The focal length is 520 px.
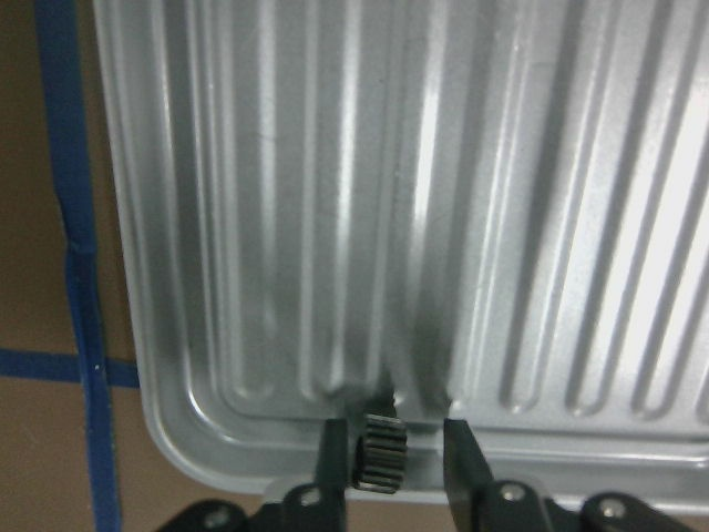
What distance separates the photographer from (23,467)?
176 millimetres

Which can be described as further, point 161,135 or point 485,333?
point 485,333

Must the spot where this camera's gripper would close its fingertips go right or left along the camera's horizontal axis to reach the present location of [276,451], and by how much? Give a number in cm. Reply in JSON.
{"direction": "left", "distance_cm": 3.8}

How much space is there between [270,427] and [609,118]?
0.13m

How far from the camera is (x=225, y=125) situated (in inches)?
5.19

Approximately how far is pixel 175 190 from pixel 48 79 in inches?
1.61

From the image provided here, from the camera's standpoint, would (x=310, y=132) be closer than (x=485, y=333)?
Yes

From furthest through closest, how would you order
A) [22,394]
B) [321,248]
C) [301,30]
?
1. [22,394]
2. [321,248]
3. [301,30]

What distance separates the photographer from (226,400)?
0.534ft

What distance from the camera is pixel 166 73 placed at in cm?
12.7

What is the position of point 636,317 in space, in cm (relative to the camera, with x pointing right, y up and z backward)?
(8.1, -1.5, -14.9)

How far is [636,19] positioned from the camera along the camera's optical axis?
4.75 inches

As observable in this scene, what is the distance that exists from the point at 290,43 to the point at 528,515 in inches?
4.65

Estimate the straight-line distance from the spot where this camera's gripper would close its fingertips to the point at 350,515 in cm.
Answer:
4.0

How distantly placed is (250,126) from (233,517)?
9.1 cm

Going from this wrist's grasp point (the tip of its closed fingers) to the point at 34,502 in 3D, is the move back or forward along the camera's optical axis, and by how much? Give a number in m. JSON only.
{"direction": "forward", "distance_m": 0.021}

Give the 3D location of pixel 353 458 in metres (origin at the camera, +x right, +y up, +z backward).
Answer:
(-0.001, -0.061, -0.164)

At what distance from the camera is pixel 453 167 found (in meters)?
0.14

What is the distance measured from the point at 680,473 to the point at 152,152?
0.619 ft

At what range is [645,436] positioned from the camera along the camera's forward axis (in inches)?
6.47

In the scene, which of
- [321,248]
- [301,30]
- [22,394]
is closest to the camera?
[301,30]

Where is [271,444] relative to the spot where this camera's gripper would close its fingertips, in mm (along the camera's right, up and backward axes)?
(-39, -1, -7)

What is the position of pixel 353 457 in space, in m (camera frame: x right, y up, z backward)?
(-0.001, -0.061, -0.164)

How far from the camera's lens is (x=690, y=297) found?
146 millimetres

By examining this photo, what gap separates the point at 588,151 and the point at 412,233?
0.163ft

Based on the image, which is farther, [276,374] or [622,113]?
[276,374]

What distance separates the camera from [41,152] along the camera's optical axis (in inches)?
5.37
